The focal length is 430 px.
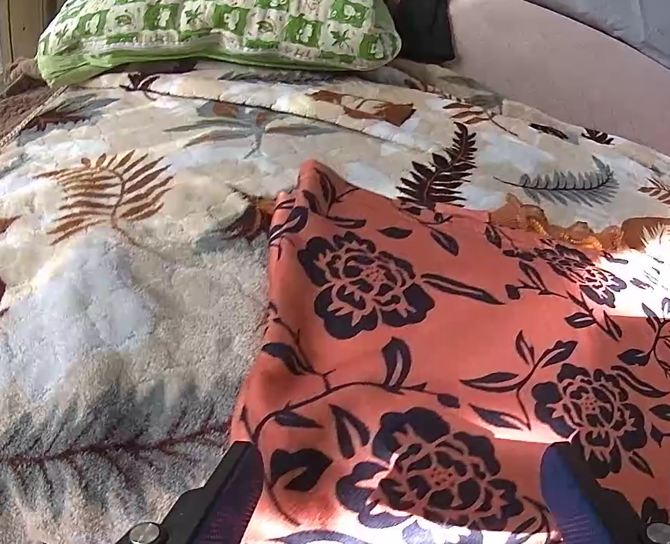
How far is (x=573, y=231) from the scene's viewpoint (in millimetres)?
361

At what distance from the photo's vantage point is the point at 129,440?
17.3 centimetres

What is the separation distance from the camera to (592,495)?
75 millimetres

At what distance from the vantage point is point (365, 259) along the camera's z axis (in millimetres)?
253

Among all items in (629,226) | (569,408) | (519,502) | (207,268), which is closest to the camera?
(519,502)

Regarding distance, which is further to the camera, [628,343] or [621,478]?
[628,343]

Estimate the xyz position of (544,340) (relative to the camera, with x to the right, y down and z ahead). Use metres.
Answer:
(0.123, 0.038, 0.227)

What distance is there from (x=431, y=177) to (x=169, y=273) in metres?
0.26

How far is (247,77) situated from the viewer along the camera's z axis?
519mm

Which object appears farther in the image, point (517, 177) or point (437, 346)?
point (517, 177)

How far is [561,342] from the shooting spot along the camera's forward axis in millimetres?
228

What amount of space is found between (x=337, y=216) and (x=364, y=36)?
1.104 feet

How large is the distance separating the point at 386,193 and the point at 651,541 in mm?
340

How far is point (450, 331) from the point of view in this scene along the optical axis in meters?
0.22

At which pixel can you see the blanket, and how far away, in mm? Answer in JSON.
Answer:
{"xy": [53, 342], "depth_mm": 201}

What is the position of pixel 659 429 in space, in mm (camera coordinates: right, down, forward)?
(188, 87, 183)

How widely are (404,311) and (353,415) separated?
74 millimetres

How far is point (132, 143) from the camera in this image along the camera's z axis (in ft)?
1.28
